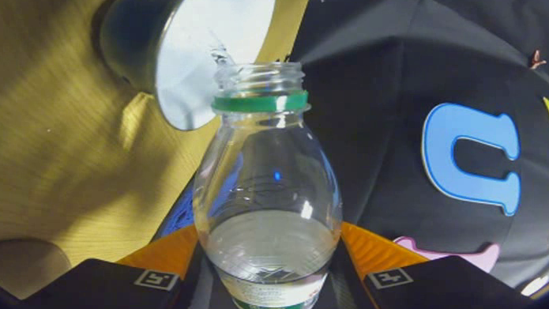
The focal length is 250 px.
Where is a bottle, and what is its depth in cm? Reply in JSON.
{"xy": [266, 203], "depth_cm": 8.4}
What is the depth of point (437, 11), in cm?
40.1
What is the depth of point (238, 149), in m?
0.087
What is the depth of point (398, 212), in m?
0.390
